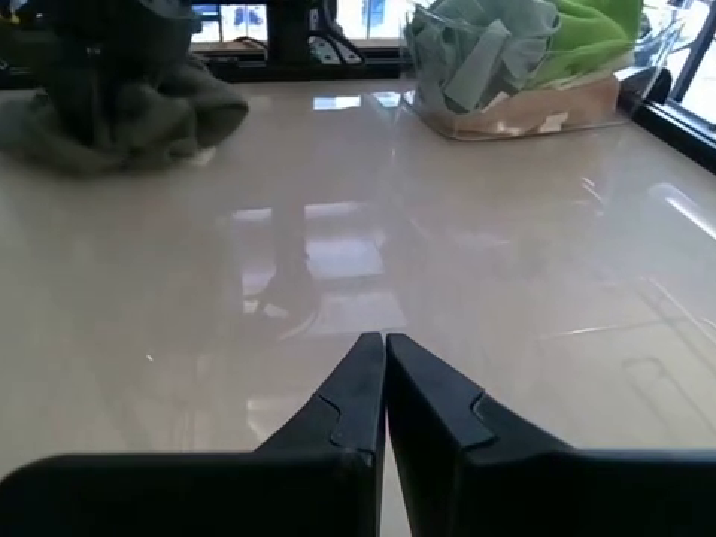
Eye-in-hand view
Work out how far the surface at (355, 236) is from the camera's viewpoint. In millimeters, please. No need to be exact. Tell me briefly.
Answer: Estimated at 351 mm.
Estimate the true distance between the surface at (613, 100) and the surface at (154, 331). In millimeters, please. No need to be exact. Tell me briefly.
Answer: Roughly 500 mm in a straight line.
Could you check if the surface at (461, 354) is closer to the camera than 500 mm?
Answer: Yes.
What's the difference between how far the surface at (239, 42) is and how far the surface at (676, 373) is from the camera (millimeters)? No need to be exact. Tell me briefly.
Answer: 330 mm, approximately.
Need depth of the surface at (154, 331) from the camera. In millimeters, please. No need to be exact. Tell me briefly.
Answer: Its depth is about 269 mm.
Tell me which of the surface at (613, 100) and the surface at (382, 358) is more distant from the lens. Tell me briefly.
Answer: The surface at (613, 100) is deeper.
